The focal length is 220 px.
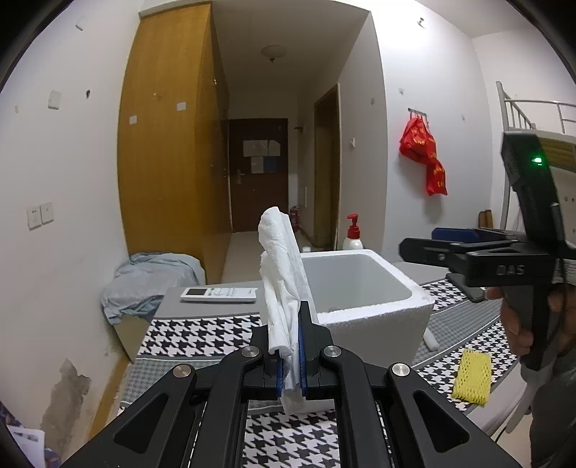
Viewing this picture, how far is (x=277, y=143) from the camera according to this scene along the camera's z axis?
11.639ft

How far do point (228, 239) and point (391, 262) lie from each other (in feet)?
7.68

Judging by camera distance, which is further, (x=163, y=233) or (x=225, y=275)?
(x=225, y=275)

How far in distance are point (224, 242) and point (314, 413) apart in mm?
2654

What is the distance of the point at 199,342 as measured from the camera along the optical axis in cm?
36.3

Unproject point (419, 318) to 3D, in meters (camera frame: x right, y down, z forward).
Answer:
(0.138, 0.072, 0.197)

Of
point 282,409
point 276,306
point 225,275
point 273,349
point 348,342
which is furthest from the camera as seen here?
point 225,275

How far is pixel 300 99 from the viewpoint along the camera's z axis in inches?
123.52

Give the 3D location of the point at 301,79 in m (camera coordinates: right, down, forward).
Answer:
(0.181, -2.616, 2.638)

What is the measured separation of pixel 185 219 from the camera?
131.6cm

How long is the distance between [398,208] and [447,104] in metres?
1.15

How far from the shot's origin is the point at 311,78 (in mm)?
2465

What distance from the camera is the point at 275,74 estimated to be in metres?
2.47

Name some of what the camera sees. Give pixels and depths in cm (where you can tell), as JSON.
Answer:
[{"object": "yellow sponge", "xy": [472, 376]}, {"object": "white foam box", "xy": [378, 324], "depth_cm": 19.0}, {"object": "white remote", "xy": [220, 294], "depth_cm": 49.8}, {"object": "folded white towel", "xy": [283, 277], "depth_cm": 11.6}]

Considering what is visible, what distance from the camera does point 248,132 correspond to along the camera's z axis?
339.3cm

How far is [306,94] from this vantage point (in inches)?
110.34

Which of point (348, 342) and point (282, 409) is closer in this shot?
point (348, 342)

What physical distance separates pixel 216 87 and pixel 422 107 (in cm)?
192.9
